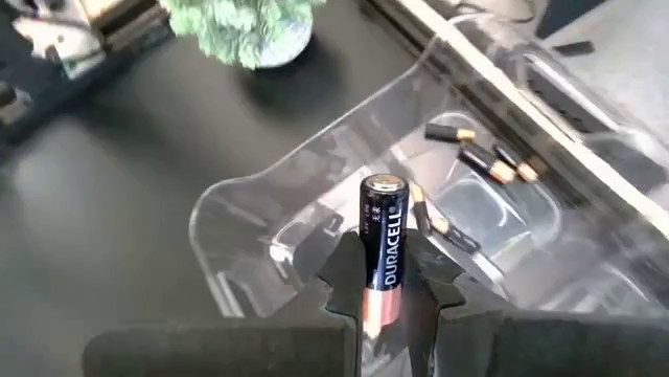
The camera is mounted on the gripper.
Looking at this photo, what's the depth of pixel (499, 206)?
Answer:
29.2 centimetres
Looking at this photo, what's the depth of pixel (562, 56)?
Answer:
128.2 centimetres
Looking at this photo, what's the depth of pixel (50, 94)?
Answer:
41.6 centimetres
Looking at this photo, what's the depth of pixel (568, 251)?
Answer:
26.9 centimetres
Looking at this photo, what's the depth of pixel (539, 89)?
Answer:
25.0 centimetres
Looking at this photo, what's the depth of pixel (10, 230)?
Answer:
38.9 centimetres
